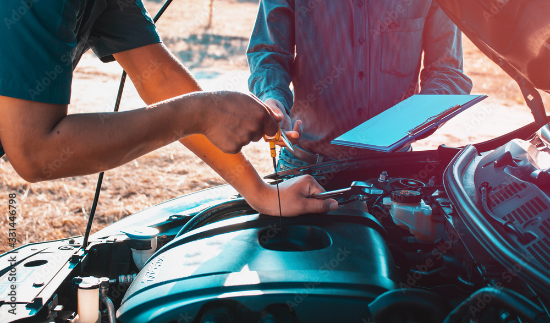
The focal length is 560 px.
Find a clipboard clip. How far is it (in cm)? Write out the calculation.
Pixel: (434, 120)
Opposite edges: (408, 134), (461, 105)
Apparent size = √((461 − 408)² + (134 − 105)²) = 60 px
Actual size ≈ 11.0 cm
Distance from the camera = focal length × actual size / apparent size = 560 × 11.0 / 60 = 102.7 cm
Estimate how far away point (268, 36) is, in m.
1.317
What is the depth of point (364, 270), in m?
0.832
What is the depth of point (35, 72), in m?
0.737
